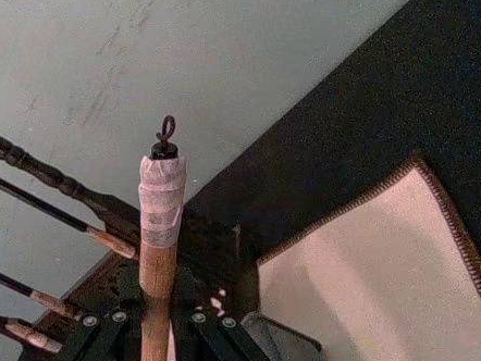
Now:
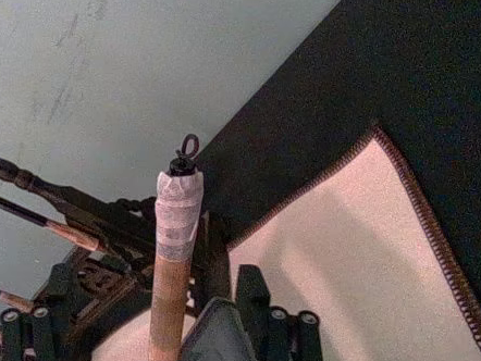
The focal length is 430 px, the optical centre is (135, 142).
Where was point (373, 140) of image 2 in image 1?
[414, 170]
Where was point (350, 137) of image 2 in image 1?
[390, 164]
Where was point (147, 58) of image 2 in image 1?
[185, 70]
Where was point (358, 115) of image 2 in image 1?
[397, 142]
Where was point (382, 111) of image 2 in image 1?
[422, 140]
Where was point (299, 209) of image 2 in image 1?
[333, 230]
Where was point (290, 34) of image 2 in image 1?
[328, 54]
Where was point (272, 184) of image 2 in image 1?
[305, 202]
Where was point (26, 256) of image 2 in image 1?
[49, 253]
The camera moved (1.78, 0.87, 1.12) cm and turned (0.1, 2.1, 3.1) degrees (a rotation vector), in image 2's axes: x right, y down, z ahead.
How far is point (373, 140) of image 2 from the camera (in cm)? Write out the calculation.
Match in image 1: (414, 170)
Lens distortion: small
Corrected for the turn = (414, 170) rotated by (-0.1, -2.1, -3.1) degrees = (393, 156)
Parallax in x = 393 − 373 = 20 px
Pixels from centre = 393 − 135 = 258 px
Depth = (focal length × move right − pixels from centre × move ahead) / parallax = (430 × 1.78 − 258 × 1.12) / 20 = (765.4 − 288.96) / 20 = 476.44 / 20 = 23.8 cm
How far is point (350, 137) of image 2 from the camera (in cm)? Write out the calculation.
Match in image 1: (390, 164)
Lens distortion: small
Corrected for the turn = (390, 164) rotated by (-0.1, -2.1, -3.1) degrees = (370, 151)
Parallax in x = 370 − 350 = 20 px
Pixels from centre = 370 − 135 = 235 px
Depth = (focal length × move right − pixels from centre × move ahead) / parallax = (430 × 1.78 − 235 × 1.12) / 20 = (765.4 − 263.2) / 20 = 502.2 / 20 = 25.1 cm
